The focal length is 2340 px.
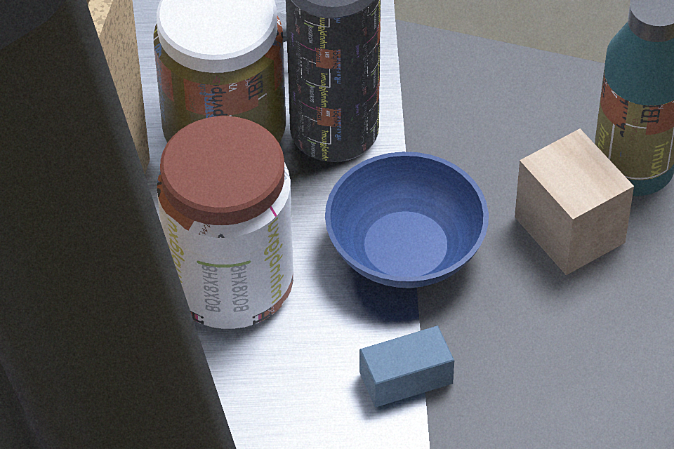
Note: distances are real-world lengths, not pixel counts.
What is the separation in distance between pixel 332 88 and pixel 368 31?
44 millimetres

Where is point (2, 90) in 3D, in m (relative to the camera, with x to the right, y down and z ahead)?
(-0.091, -0.037, 0.637)

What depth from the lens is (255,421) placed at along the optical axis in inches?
50.20

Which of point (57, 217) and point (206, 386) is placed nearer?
point (57, 217)

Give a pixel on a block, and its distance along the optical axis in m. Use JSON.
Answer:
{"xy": [406, 366], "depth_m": 1.267}

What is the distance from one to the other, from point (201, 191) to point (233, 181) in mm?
18

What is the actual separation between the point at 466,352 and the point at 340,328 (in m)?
0.072

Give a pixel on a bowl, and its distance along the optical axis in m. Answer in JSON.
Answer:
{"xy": [406, 219], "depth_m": 1.354}

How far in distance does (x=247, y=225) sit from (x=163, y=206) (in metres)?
0.047

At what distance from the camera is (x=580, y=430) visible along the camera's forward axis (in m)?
1.271

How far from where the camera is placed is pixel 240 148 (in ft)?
4.099

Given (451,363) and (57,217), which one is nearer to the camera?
(57,217)

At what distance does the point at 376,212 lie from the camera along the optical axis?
1354 millimetres

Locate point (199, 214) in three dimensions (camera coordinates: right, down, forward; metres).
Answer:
(-0.072, -0.005, 1.230)

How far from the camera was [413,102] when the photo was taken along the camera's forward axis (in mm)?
1413

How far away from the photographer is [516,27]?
6.423 feet

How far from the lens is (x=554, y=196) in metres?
1.302

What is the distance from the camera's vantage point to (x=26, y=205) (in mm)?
684

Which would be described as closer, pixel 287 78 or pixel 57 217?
pixel 57 217
